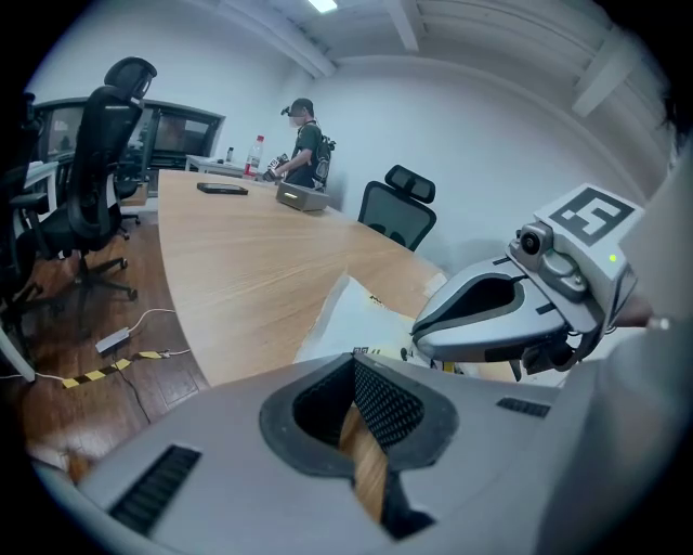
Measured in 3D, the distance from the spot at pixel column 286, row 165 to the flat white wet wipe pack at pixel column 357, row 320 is 1.481 metres.
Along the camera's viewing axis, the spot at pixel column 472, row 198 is 1.112 metres out.
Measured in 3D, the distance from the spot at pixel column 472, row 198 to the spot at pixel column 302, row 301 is 1.597 metres.
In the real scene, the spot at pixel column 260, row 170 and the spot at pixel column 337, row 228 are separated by 2.353 metres, point to point.
